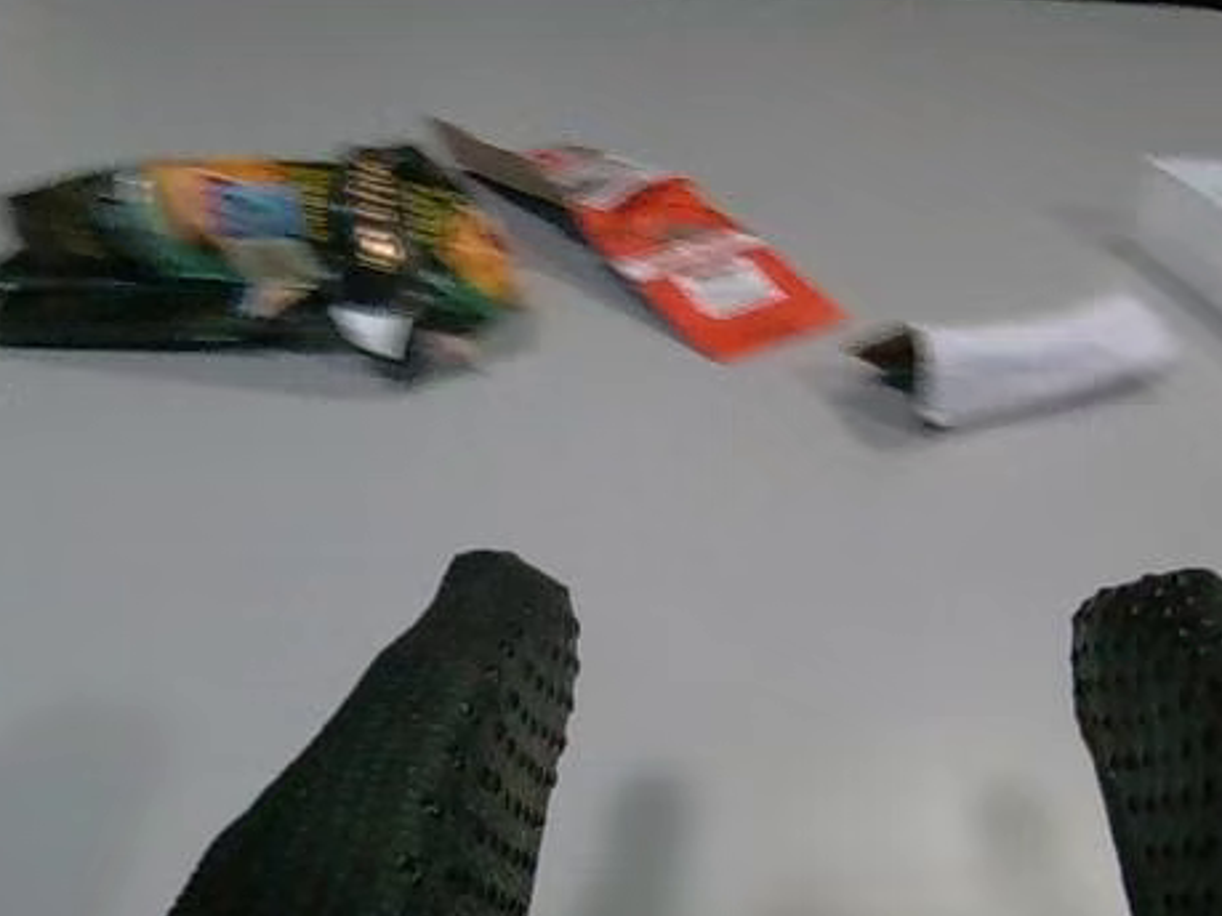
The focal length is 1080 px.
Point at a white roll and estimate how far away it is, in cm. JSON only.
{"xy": [1020, 360], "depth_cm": 27.7}
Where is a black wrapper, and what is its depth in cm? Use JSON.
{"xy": [248, 240], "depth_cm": 24.6}
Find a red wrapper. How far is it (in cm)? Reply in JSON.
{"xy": [685, 251], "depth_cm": 31.9}
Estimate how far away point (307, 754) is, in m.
0.07
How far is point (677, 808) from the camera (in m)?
0.17
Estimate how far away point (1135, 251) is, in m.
0.40
